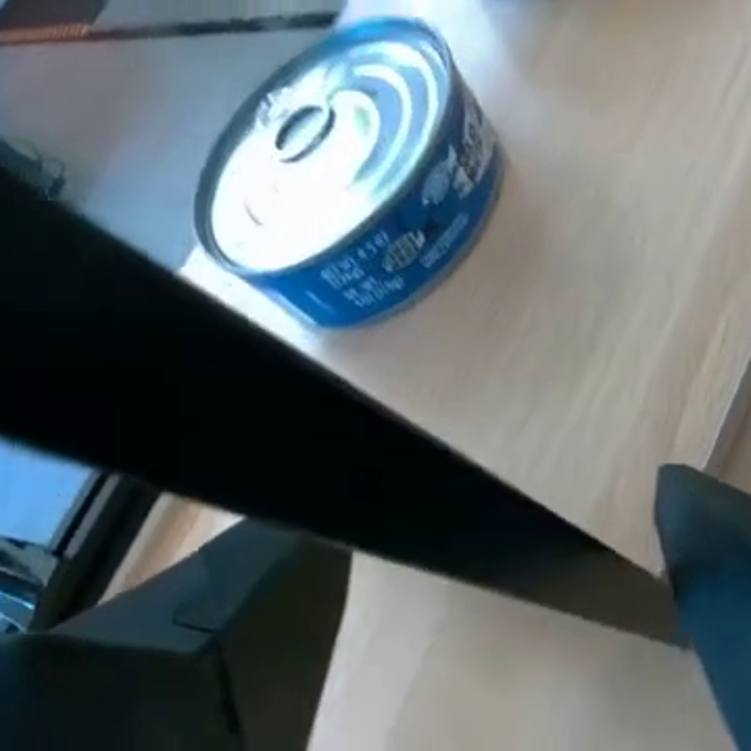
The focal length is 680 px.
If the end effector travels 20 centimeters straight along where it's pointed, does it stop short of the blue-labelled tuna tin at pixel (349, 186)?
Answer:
no
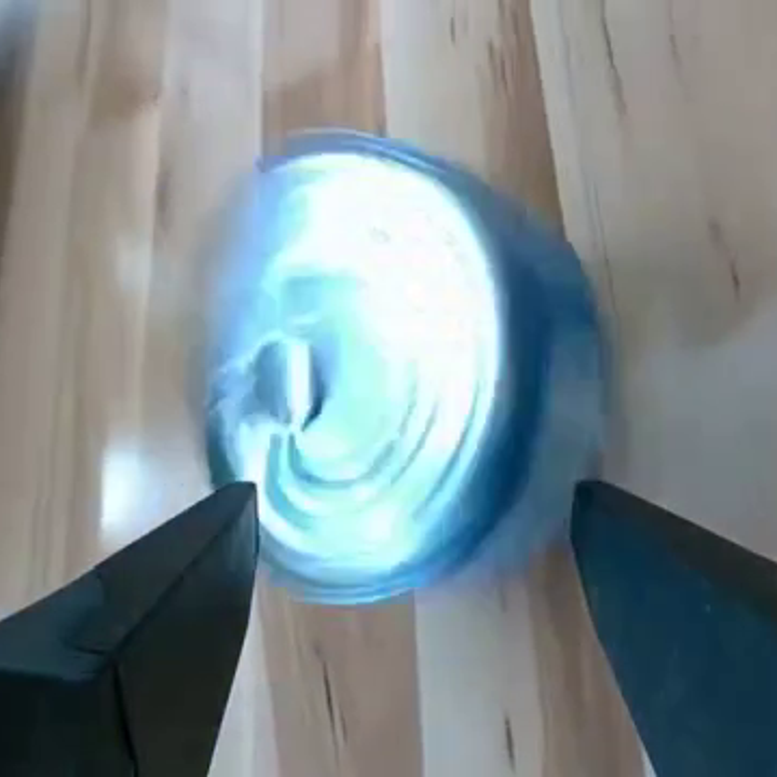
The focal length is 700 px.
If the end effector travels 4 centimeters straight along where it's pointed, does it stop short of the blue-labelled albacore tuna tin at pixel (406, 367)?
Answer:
no
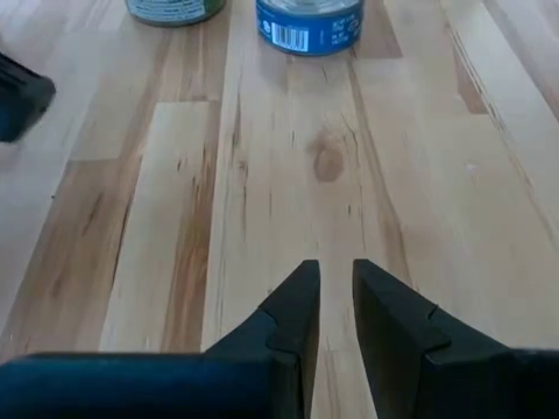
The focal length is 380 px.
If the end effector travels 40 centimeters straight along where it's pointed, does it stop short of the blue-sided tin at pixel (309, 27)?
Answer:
no
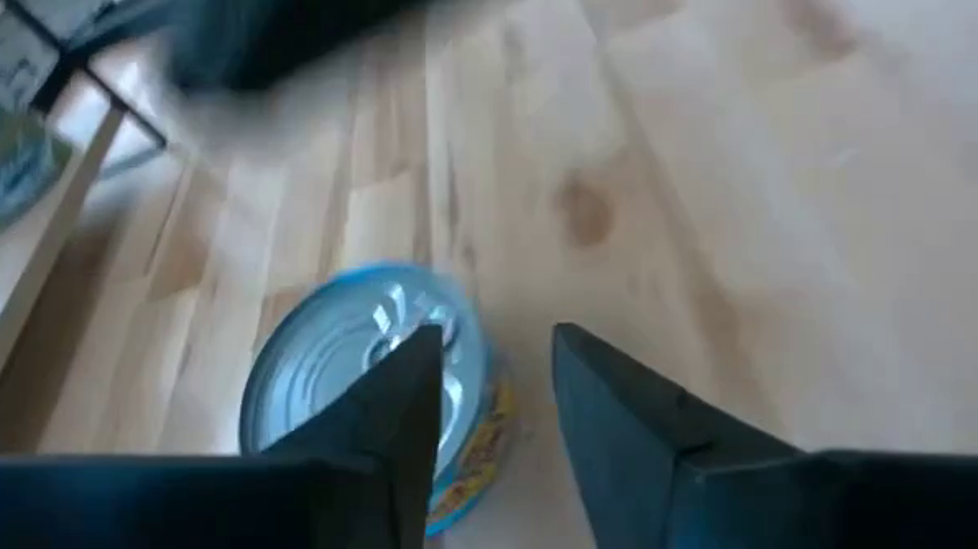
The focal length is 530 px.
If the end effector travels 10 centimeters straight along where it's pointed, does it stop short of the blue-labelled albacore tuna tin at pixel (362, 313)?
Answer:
no
